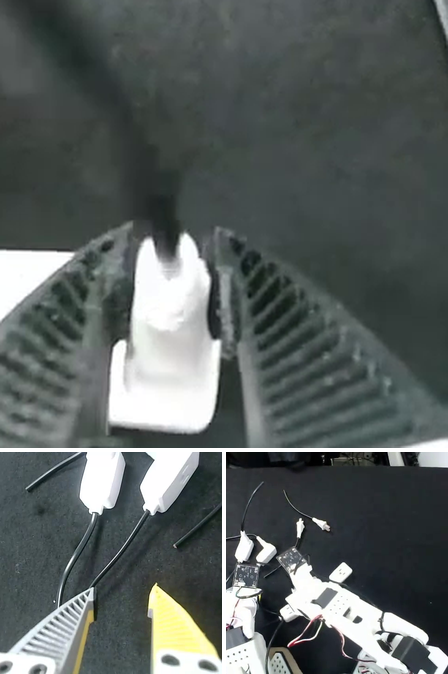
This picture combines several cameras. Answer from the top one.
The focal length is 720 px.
How far do you reckon the small white plug @ <163, 320> is from the surface at <382, 130>?
[A] 131 mm [B] 88 mm [C] 60 mm [D] 40 mm
C
What depth would a depth sensor at the camera report for the small white plug @ <163, 320>?
[A] 122 mm [B] 257 mm
A
Out of the surface at <27, 53> and the surface at <175, 398>, which one is the farther away?
[A] the surface at <27, 53> [B] the surface at <175, 398>
A
